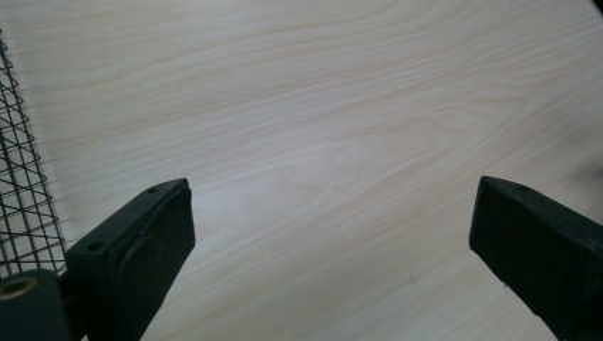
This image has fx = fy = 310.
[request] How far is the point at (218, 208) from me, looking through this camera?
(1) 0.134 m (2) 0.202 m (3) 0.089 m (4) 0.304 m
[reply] (2)
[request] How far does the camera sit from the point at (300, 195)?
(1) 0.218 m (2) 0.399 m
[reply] (1)
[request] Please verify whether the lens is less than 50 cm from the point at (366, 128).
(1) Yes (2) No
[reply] (1)
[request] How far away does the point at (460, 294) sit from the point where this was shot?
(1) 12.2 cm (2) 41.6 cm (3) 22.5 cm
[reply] (3)
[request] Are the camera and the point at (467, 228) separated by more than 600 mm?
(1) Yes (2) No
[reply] (2)
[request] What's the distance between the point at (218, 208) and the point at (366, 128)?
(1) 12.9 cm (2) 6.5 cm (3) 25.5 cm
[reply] (1)
